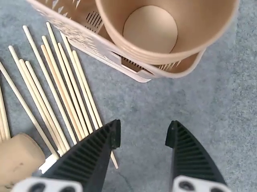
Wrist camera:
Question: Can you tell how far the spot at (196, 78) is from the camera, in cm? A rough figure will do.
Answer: I'd estimate 29 centimeters.

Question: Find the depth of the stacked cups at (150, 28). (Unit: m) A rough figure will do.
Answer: About 0.17 meters from the camera.

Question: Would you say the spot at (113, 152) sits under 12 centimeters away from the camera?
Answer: nope

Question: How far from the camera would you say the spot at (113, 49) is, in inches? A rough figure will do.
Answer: 5 inches from the camera.

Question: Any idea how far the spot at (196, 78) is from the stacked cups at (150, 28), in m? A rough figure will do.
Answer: I get 0.15 meters.

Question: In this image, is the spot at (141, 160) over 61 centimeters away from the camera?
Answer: nope

